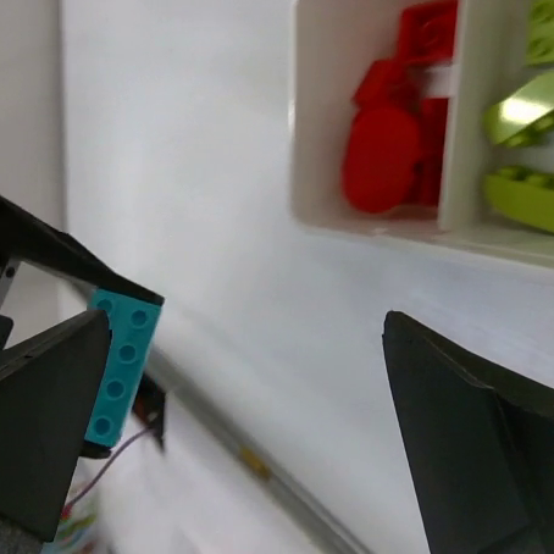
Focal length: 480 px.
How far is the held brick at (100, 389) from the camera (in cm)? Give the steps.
True size ≈ 6.4 cm
Edges: (86, 441), (128, 296)
Size in pixels = sqrt((128 - 86)^2 + (441 - 296)^2) = 151 px
Distance = focal length * true size / size in pixels = 480 * 6.4 / 151 = 20.3 cm
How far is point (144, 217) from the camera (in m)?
0.643
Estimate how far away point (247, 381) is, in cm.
52.7
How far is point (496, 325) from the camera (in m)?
0.306
